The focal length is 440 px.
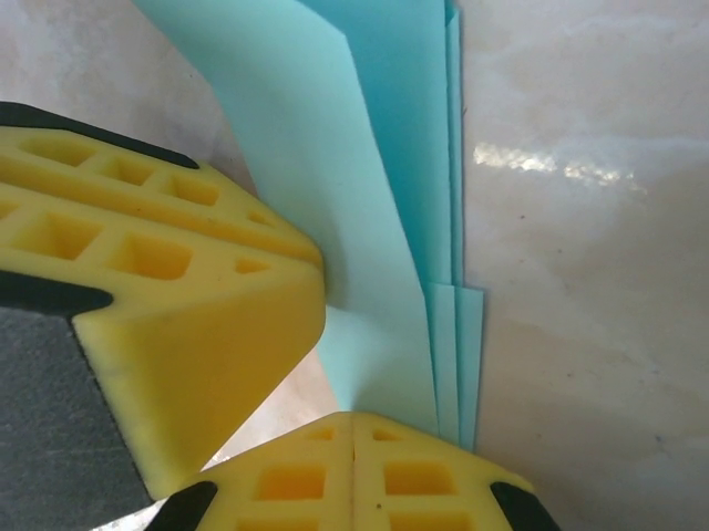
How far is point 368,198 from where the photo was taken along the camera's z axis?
0.078 metres

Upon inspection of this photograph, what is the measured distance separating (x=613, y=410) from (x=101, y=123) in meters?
0.155

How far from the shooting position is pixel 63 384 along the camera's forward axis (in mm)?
48

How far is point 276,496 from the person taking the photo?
71mm

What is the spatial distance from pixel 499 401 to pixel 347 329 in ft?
0.104

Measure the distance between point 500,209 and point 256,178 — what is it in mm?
54

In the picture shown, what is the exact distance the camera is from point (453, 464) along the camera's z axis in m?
0.069

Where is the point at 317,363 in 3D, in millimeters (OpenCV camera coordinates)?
(-8, 21, 98)

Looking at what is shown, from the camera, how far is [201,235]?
71 mm

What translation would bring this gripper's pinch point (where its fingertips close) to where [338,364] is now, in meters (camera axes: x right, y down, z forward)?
(-0.004, -0.015, -0.001)

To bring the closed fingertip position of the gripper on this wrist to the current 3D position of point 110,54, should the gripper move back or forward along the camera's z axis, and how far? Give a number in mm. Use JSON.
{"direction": "forward", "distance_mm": 32}

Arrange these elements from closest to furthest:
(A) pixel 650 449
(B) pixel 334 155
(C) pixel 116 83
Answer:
(A) pixel 650 449, (B) pixel 334 155, (C) pixel 116 83

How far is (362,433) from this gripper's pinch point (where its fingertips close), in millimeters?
15

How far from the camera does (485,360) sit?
7.3 cm

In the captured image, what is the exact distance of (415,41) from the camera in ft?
0.217

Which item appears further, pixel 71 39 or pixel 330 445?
pixel 71 39

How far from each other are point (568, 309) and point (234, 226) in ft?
0.184

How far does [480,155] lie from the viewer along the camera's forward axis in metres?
0.066

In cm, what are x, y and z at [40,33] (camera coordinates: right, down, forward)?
(-11.0, -8.3, 15.1)

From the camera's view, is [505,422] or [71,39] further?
[71,39]

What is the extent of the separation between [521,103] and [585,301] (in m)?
0.030

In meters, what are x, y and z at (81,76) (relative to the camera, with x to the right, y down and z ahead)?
(-0.088, -0.063, 0.139)

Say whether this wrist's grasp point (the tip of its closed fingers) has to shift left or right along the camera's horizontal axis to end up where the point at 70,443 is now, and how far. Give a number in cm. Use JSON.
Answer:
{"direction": "left", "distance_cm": 3.4}

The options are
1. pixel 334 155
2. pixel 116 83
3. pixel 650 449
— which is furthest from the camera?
pixel 116 83

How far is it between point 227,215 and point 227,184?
15 millimetres

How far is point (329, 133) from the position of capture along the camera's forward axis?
0.079 meters
